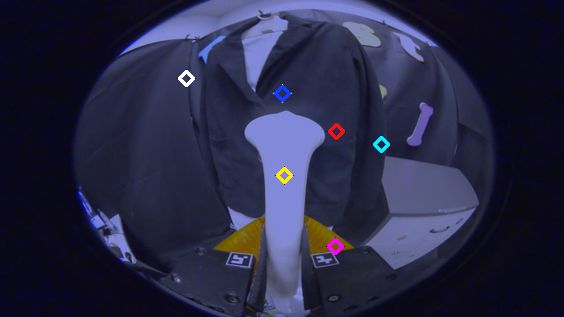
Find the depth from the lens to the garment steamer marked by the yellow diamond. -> Close to 5.1 inches.
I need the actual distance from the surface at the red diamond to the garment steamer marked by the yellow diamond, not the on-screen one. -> ~6.4 inches
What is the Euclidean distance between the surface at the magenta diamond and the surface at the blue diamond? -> 10.6 inches or so.
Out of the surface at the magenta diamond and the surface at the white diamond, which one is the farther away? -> That would be the surface at the white diamond.
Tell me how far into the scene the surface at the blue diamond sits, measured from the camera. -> The depth is 9.3 inches.
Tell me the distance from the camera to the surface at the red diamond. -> That's 9.4 inches.
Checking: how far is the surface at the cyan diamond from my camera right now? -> Looks like 9.3 inches.
